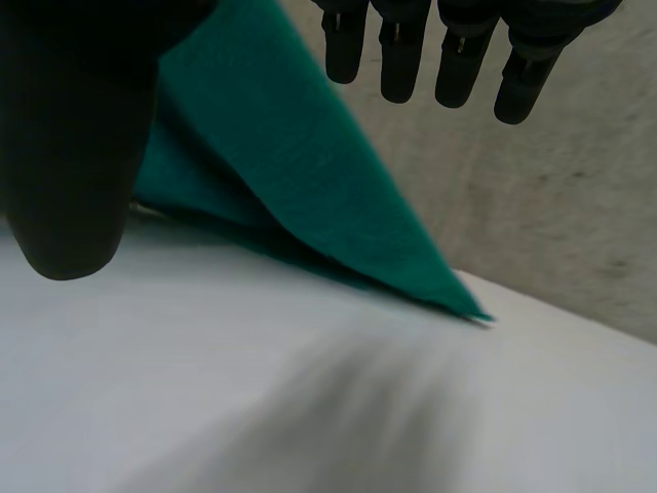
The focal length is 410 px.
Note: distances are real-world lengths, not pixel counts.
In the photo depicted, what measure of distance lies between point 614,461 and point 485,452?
87 mm

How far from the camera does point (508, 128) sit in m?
0.529

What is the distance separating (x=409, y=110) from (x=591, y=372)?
1.326 feet

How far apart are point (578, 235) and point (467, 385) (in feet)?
1.084

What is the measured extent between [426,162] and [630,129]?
0.796 feet

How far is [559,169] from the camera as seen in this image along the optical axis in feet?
1.659

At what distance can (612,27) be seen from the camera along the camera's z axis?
46.0 cm

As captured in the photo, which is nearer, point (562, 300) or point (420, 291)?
point (420, 291)

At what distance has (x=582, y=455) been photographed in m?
0.241

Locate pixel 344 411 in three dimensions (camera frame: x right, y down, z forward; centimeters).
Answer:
(1.1, 9.5, 22.9)

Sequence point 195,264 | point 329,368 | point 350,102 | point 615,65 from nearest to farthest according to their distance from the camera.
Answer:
point 329,368 → point 195,264 → point 615,65 → point 350,102

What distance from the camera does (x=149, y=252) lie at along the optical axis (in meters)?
0.355

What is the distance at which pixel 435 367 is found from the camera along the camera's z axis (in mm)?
297

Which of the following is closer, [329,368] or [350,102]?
[329,368]

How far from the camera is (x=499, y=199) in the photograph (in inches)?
21.58

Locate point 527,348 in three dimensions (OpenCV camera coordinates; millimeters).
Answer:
(185, 96, 367)

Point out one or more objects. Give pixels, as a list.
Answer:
- towel (297, 174)

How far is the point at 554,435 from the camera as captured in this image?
254mm
